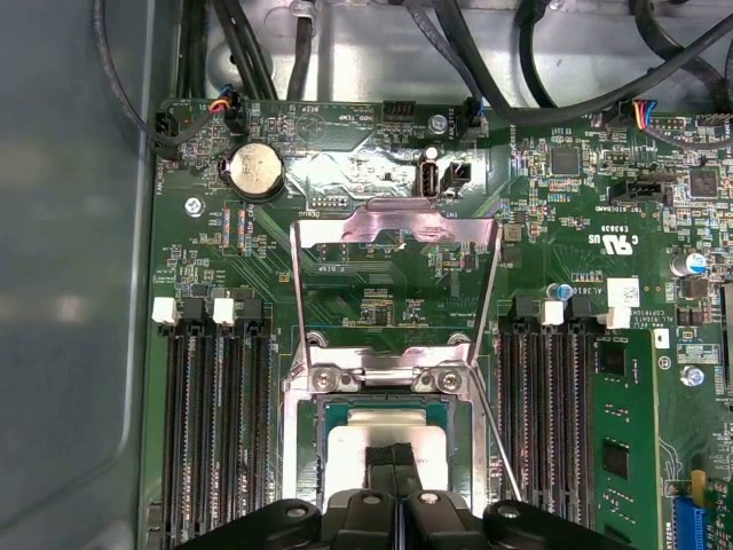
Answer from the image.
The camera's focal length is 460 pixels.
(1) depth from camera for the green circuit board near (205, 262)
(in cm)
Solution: I'd say 17.4cm.
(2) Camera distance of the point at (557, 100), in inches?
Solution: I'd say 7.8in.
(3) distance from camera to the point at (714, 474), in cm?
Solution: The depth is 17.4cm.
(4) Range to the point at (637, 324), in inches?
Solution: It's about 7.0in away.
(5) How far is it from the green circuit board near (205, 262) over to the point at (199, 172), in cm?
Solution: My estimate is 3.6cm.
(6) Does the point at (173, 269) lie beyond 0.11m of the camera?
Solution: yes
